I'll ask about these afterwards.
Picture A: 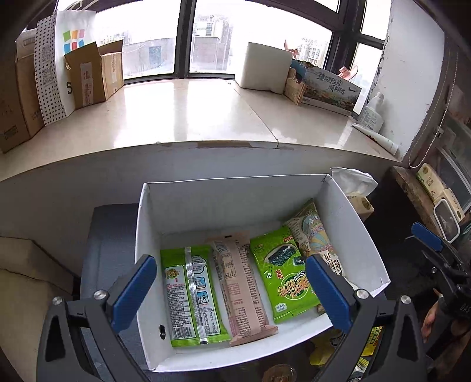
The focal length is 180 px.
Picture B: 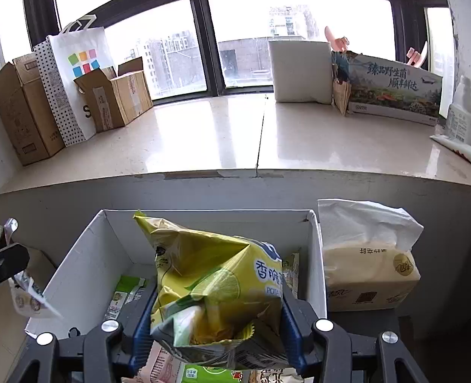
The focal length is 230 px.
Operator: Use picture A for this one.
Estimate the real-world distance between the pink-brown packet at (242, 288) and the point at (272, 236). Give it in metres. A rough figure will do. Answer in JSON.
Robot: {"value_m": 0.11}
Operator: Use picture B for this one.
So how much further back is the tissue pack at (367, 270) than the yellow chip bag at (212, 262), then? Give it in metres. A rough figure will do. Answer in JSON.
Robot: {"value_m": 0.12}
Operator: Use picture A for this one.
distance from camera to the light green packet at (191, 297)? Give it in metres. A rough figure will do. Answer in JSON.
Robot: {"value_m": 0.22}
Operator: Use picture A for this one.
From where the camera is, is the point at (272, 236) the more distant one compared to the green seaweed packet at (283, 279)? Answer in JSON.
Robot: {"value": true}
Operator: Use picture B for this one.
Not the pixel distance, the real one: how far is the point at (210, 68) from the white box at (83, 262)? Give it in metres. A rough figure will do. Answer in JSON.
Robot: {"value_m": 0.73}
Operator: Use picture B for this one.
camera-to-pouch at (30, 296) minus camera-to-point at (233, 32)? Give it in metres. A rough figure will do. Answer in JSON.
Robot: {"value_m": -0.57}
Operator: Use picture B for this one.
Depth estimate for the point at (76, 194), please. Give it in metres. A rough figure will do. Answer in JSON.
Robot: {"value_m": 0.40}
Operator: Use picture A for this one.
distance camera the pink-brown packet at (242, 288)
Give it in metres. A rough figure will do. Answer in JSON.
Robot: {"value_m": 0.23}
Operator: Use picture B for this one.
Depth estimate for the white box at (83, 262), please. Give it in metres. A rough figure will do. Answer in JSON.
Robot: {"value_m": 0.25}
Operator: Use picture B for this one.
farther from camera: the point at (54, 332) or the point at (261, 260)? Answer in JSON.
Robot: {"value": "point at (54, 332)"}
